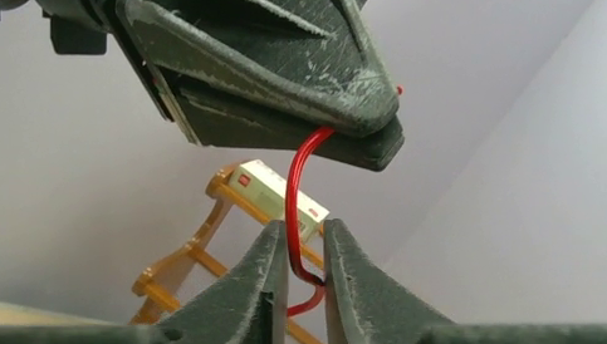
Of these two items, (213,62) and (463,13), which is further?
(463,13)

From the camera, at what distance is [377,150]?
0.130 m

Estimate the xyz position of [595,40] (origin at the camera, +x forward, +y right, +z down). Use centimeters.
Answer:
(79.1, 42.8, -19.3)

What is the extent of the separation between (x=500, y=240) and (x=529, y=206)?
2.56 inches

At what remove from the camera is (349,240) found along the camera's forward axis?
122mm

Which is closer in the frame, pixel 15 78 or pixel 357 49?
pixel 357 49

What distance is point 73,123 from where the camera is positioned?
2.153 ft

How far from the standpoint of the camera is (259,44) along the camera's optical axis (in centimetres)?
15.0

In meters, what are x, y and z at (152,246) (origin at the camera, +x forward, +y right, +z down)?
(0.783, -0.216, 0.107)

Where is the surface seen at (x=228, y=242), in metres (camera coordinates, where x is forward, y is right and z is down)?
(0.815, -0.112, 0.106)

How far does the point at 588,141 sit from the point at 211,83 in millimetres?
729

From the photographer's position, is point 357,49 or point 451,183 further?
point 451,183

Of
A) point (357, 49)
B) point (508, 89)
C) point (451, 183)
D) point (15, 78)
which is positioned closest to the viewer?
point (357, 49)

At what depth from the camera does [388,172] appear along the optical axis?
0.862 meters

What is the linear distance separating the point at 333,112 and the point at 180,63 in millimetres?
53

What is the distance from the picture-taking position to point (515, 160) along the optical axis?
0.831 meters

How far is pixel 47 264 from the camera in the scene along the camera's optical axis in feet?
2.410

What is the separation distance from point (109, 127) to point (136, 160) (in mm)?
57

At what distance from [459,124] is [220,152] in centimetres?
37.7

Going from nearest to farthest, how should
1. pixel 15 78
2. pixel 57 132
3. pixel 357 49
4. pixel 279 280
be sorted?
1. pixel 279 280
2. pixel 357 49
3. pixel 15 78
4. pixel 57 132

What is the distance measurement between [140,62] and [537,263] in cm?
70.4

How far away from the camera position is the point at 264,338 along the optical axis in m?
0.080

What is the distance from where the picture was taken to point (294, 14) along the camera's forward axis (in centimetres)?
15.5
